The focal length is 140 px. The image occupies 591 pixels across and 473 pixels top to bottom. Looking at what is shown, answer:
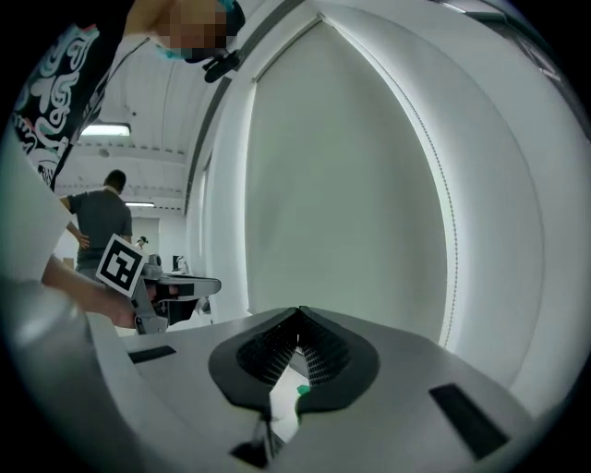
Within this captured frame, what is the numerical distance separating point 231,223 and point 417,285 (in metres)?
0.797

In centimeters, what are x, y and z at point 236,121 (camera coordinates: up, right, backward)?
(79.3, -40.4, -73.9)

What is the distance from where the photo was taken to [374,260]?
0.274m

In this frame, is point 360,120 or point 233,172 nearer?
point 360,120

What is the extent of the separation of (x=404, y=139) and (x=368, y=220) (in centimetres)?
19.1

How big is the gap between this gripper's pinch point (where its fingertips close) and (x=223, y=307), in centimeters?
74.5

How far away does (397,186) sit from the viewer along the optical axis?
0.231 metres

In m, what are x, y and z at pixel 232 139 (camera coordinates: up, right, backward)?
(0.620, -0.404, -0.725)

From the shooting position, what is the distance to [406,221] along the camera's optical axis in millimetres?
224

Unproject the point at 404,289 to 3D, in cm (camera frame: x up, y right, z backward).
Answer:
(-10.1, 21.4, -22.6)

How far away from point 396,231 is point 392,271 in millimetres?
80

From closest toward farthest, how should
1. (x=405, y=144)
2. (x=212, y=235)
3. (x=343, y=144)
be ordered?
(x=405, y=144) < (x=343, y=144) < (x=212, y=235)

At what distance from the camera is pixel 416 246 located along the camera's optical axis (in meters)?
0.212

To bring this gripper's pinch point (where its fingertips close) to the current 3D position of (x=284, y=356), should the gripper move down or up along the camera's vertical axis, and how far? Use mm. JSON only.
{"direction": "down", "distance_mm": 29}

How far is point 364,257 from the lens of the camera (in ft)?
0.955

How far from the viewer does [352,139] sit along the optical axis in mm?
291

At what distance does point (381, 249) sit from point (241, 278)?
71.0cm

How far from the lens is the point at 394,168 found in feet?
0.756

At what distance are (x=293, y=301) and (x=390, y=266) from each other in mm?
340

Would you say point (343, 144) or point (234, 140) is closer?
point (343, 144)

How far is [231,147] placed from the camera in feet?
2.374

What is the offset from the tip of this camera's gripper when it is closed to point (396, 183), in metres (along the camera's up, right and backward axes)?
(0.162, 0.205, -0.125)

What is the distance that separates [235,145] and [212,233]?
0.563 metres

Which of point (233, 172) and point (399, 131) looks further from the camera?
point (233, 172)

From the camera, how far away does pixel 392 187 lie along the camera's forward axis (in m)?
0.238

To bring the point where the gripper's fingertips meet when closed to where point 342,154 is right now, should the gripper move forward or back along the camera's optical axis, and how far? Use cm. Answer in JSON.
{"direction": "forward", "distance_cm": 20.9}

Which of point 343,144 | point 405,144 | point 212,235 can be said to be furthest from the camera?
point 212,235
